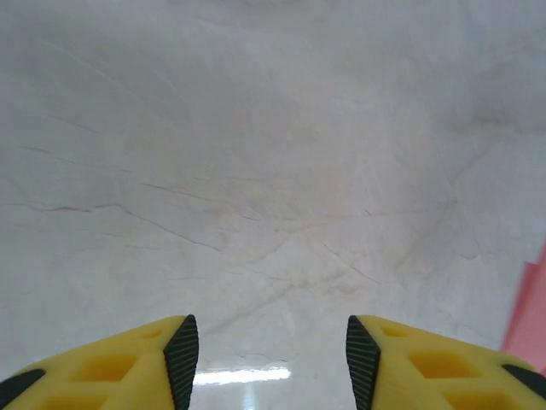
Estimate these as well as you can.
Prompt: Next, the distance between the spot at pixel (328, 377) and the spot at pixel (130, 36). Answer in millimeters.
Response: 238 mm.

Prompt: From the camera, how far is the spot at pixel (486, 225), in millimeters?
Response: 303 mm.

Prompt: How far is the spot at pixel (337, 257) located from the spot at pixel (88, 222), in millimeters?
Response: 153 mm.

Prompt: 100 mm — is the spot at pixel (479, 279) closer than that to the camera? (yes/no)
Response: No.

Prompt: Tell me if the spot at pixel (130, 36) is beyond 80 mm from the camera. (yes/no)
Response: Yes.

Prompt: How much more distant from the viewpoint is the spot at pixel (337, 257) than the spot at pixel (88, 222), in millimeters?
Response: 66 mm.

